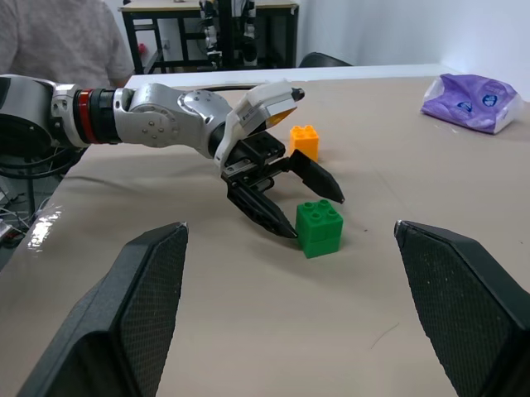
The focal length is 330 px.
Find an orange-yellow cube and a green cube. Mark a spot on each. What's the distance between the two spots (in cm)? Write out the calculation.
Orange-yellow cube: at (304, 141), depth ~ 39.7 cm
Green cube: at (319, 228), depth ~ 27.1 cm
Gap across the image ~ 9.4 cm
Depth gap = 39.7 - 27.1 = 12.6 cm
Straight-line distance = sqrt(gap across the image**2 + depth gap**2) = sqrt(9.4**2 + 12.6**2) = 15.7 cm
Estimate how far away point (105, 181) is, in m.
0.390
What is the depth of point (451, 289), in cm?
7.4
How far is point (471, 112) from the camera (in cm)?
51.8
